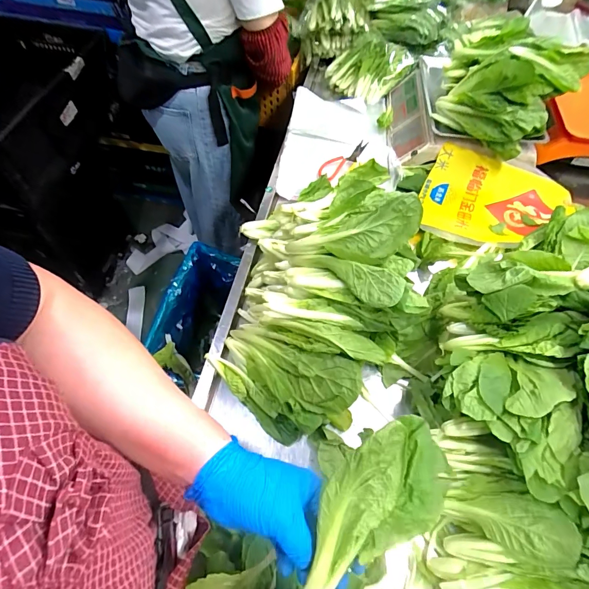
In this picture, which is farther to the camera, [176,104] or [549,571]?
[176,104]

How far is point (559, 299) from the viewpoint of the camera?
451 millimetres

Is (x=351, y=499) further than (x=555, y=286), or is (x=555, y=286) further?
(x=555, y=286)

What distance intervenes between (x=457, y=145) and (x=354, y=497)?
72.1 centimetres

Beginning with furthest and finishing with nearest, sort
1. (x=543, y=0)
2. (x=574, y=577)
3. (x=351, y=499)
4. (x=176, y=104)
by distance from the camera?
(x=543, y=0) → (x=176, y=104) → (x=574, y=577) → (x=351, y=499)

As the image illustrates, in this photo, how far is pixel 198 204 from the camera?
122.0 cm

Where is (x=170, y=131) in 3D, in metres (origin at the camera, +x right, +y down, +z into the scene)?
(-0.325, -0.426, 0.975)

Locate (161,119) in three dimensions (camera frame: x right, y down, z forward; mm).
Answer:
(-342, -451, 960)

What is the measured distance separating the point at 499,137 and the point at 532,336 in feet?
1.422

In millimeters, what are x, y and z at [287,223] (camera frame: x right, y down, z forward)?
(-12, -127, 661)

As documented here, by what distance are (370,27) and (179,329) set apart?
3.135 ft

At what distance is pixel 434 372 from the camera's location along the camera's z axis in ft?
1.896

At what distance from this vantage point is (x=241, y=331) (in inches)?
23.15

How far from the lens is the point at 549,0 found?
4.206 feet

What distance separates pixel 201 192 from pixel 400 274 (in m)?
0.841

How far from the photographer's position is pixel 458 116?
29.09 inches

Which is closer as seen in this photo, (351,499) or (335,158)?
(351,499)

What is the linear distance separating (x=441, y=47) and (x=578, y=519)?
3.622 ft

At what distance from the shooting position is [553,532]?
0.397 m

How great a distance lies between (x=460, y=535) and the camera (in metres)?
0.452

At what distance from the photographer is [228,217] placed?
1.216 meters

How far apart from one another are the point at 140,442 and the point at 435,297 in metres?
0.495

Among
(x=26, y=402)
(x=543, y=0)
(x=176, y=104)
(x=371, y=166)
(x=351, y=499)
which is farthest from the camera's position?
(x=543, y=0)
